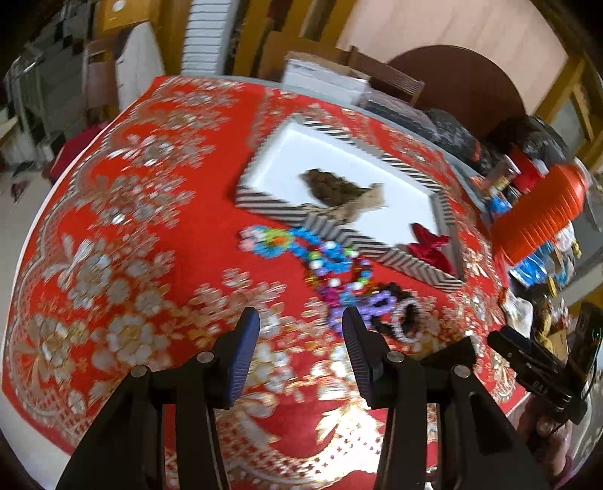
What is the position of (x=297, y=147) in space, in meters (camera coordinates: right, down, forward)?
(-0.007, -0.172, 0.351)

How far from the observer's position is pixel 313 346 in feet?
0.670

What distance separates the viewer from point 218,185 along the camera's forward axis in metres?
0.268

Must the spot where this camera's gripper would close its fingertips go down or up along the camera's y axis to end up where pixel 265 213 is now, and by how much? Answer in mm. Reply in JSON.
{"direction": "up", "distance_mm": 79}

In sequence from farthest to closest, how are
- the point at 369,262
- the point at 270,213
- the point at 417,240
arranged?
the point at 417,240, the point at 369,262, the point at 270,213

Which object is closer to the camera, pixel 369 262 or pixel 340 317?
pixel 340 317

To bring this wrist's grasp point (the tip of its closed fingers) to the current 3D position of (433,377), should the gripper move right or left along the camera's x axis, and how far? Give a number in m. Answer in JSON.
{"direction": "right", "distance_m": 0.045}

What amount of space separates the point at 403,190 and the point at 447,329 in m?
0.253

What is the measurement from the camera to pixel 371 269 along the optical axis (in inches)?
9.97

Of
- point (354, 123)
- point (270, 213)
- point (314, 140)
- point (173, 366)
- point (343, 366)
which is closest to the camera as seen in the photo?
point (173, 366)

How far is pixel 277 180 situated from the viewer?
29.8cm

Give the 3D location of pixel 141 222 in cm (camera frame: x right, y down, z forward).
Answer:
(-17.6, -3.4, 21.0)

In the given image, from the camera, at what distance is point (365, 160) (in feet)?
1.287

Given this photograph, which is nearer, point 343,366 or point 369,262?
point 343,366

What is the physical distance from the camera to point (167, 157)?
0.268m

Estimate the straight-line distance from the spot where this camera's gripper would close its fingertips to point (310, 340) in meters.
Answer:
0.089

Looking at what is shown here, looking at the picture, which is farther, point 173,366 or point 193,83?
point 193,83

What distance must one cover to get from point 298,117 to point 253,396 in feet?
1.335

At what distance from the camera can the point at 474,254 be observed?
0.380m

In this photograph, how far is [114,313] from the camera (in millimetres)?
156

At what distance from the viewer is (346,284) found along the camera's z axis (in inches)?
9.46

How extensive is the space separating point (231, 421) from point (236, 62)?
3.988 feet

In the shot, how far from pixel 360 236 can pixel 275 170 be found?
0.503ft

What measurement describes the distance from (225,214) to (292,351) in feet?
0.530

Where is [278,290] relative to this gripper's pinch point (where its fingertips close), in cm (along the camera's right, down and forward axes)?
(-2.3, 0.1, 9.2)

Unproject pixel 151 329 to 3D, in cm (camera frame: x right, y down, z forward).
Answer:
(-13.1, 6.7, 16.4)

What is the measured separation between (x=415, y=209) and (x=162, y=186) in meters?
0.397
